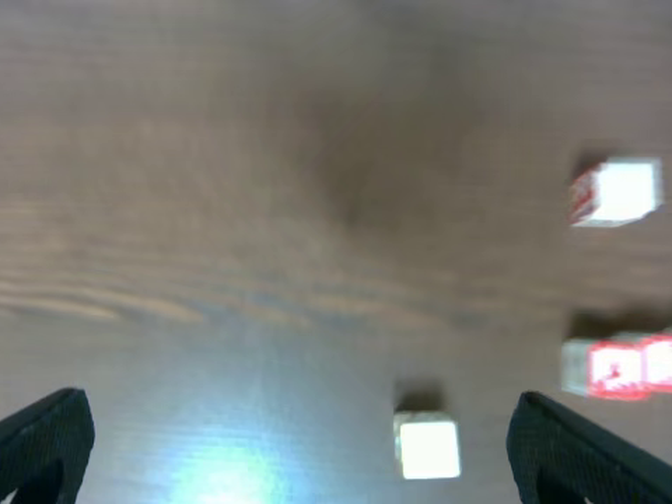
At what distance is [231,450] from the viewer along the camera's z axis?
0.944 ft

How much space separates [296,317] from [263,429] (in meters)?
0.075

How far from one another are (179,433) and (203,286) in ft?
0.318

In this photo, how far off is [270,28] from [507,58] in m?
0.171

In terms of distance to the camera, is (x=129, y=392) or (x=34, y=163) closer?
(x=129, y=392)

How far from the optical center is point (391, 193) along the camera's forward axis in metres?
0.316

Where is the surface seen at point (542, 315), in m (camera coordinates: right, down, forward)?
(0.133, 0.041, 0.307)

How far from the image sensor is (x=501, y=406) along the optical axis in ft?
0.976

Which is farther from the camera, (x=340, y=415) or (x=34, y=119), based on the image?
(x=34, y=119)

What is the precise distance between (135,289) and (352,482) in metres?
0.191

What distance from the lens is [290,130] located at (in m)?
0.320

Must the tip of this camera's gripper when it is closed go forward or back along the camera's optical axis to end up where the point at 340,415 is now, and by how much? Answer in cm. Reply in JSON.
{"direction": "forward", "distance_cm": 19.9}

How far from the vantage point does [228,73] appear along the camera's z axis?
12.80 inches

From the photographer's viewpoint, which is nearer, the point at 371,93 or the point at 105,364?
the point at 105,364

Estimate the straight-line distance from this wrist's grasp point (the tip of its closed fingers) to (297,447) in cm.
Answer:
21.6

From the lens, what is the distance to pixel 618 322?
0.308 m

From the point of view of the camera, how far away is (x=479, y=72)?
13.01 inches

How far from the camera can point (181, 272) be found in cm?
30.3

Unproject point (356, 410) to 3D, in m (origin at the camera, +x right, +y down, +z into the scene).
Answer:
(0.013, 0.102, 0.294)

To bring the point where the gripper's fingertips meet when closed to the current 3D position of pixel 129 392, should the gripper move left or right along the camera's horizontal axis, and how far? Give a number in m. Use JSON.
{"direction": "left", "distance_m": 0.128}

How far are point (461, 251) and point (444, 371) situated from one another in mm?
80

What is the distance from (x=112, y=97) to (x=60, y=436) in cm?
30.3

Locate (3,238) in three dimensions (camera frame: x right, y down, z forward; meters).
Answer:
(-0.237, -0.010, 0.302)

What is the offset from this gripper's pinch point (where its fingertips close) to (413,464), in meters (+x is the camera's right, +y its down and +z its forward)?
(0.053, 0.087, 0.167)

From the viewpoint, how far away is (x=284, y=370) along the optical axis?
296 mm
